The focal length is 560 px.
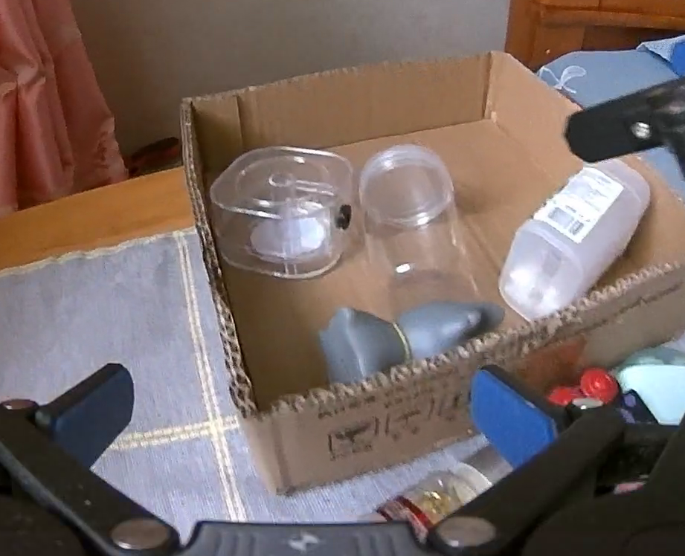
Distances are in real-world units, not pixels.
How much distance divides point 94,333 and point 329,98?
0.226m

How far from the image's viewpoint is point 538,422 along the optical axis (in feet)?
0.348

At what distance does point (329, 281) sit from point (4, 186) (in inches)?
17.38

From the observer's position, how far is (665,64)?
0.759 m

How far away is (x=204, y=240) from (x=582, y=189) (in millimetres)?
188

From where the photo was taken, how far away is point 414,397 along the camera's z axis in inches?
8.09

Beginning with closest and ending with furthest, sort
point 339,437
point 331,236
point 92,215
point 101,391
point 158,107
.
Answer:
point 101,391, point 339,437, point 331,236, point 92,215, point 158,107

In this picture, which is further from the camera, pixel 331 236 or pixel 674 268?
pixel 331 236

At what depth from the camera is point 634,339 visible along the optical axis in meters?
0.255

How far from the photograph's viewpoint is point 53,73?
0.562m

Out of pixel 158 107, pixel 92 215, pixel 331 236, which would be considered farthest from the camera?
pixel 158 107

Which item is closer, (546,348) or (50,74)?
(546,348)

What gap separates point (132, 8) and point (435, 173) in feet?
2.274

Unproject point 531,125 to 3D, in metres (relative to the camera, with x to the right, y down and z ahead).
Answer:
(0.143, -0.112, 0.387)

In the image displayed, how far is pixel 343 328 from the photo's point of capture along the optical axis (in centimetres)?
22.2

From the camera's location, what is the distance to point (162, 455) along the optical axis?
24.4cm

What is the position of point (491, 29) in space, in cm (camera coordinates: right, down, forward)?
(28.7, -46.1, 94.1)

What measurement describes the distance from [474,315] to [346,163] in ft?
0.439

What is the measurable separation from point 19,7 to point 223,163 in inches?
12.51

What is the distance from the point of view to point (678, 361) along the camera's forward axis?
25.6 cm

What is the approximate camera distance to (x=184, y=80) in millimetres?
866

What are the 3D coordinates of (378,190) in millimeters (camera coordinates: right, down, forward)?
(20, -48, 306)

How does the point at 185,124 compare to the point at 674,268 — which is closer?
the point at 674,268
